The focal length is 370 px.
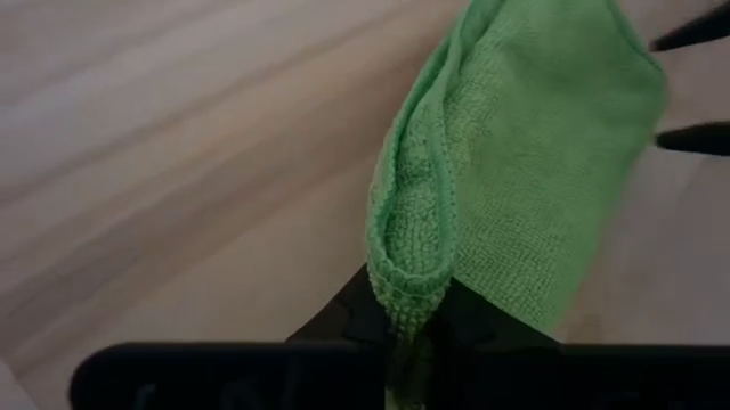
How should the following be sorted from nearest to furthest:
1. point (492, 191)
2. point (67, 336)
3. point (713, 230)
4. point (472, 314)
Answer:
point (472, 314) → point (67, 336) → point (492, 191) → point (713, 230)

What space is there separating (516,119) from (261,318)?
11.8 centimetres

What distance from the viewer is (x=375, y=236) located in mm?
90

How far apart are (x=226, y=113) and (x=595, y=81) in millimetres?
157

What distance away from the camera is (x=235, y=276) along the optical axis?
0.394 ft

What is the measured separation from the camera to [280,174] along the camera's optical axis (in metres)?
0.134

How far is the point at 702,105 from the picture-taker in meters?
0.217

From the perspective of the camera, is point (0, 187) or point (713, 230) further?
point (713, 230)

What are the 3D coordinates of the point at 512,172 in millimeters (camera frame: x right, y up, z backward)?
(55, 14, -140)

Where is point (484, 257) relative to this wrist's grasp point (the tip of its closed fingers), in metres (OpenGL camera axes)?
(0.030, 0.002, -0.017)

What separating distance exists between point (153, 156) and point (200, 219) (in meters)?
0.027

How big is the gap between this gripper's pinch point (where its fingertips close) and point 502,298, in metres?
0.040

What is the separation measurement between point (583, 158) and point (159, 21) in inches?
7.01

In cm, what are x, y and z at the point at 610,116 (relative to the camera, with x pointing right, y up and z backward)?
(10.9, 4.1, -16.4)

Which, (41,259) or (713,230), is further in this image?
(713,230)

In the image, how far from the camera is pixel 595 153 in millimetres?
158

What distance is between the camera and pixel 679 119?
207 mm

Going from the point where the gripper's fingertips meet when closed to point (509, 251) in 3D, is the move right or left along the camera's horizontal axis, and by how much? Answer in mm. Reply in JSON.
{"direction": "right", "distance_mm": 40}

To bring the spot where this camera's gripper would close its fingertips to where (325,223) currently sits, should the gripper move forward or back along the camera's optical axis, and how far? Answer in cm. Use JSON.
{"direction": "forward", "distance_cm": 2.4}

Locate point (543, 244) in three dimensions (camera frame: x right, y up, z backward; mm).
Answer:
(65, -13, -136)

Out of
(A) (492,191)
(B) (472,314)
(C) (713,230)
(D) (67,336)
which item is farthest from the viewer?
(C) (713,230)

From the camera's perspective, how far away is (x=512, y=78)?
0.467ft

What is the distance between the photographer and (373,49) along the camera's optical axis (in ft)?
0.534

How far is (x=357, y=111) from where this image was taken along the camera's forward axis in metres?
0.151

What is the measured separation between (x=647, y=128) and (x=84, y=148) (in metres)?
0.226

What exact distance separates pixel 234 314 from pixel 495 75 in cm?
12.5

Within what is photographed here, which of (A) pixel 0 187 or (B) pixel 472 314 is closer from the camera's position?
(B) pixel 472 314
